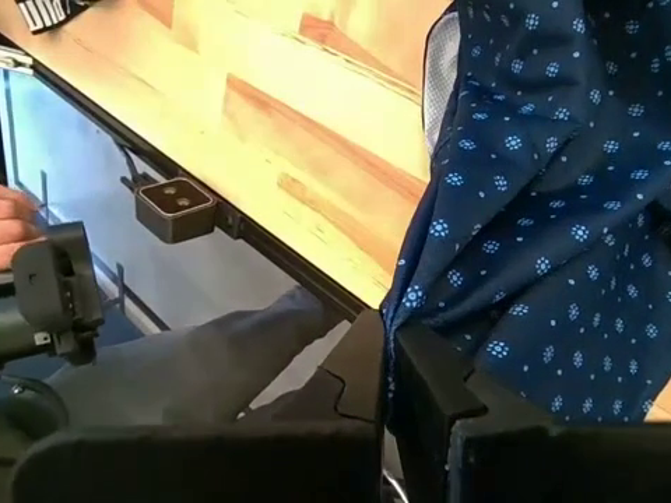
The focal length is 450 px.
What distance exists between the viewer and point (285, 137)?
12.22 inches

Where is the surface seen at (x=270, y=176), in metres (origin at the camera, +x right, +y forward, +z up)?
(-0.047, 0.330, 0.054)

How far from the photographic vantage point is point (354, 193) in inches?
11.34

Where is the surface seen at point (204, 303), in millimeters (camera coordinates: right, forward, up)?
(-548, 1917, -220)

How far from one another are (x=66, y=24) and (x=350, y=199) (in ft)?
1.19

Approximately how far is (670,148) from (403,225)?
13.9 cm

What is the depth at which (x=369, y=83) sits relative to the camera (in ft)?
0.85

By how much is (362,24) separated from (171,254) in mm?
1874

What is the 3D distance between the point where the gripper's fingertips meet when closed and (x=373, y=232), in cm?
18.1

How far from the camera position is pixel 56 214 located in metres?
2.64

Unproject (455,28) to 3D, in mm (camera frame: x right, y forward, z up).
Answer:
(58, 217, 108)

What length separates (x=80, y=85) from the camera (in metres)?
0.46

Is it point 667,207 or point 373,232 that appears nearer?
point 667,207

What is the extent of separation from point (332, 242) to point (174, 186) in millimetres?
143

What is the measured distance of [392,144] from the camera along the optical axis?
262mm

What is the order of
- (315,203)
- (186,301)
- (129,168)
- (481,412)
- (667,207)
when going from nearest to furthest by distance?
(481,412), (667,207), (315,203), (129,168), (186,301)

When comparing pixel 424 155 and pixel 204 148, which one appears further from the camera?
pixel 204 148

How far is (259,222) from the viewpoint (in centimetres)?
34.9

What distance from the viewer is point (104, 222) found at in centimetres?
228.2

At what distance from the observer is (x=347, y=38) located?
0.855 ft

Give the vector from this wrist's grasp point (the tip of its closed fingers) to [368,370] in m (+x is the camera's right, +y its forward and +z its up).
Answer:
(-0.008, -0.036, 0.000)

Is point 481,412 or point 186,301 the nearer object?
point 481,412

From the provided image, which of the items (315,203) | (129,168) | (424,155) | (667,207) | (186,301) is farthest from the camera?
(186,301)

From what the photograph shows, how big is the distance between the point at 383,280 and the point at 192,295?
1.80 meters

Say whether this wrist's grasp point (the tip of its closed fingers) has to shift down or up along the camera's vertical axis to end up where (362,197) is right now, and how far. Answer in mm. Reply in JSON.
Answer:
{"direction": "up", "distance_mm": 53}

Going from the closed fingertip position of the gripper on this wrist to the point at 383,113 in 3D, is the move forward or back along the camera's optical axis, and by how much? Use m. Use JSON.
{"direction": "forward", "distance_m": 0.151}

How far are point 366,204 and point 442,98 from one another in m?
0.08
